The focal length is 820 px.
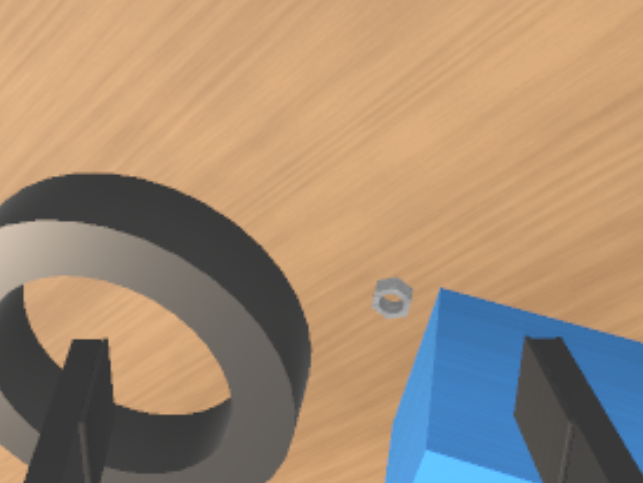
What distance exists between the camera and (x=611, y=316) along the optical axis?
221mm

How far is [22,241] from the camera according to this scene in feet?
0.692

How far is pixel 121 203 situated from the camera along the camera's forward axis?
8.32 inches

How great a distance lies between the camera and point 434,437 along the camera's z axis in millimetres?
185

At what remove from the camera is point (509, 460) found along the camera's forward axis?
184 millimetres

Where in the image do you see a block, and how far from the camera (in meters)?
[484,474], 0.183 meters

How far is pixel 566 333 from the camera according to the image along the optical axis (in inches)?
8.69

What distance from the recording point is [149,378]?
268 mm

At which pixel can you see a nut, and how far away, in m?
(396, 290), 0.222 m
